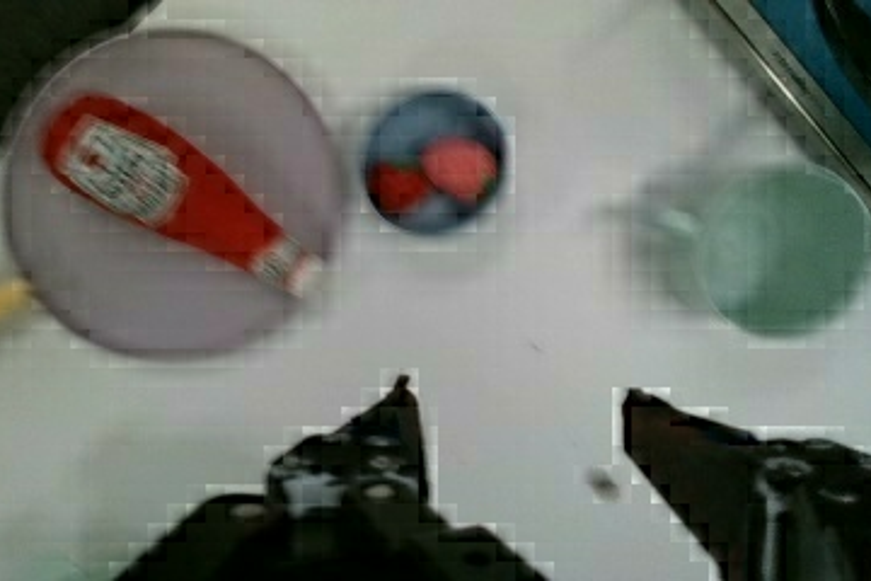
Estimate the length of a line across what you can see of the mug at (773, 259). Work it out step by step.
Actual size ~ 13.0 cm
Edges: (737, 175), (804, 331)
Size in the image = sqrt((804 - 737)**2 + (331 - 175)**2) = 170 px
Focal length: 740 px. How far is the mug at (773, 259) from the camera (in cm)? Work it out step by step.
Depth = focal length * actual size / size in the image = 740 * 13.0 / 170 = 56.6 cm
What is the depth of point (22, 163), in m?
0.577
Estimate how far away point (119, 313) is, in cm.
57.7
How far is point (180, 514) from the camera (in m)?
0.589
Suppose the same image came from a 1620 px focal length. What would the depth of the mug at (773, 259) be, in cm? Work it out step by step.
Depth = focal length * actual size / size in the image = 1620 * 13.0 / 170 = 123.9 cm
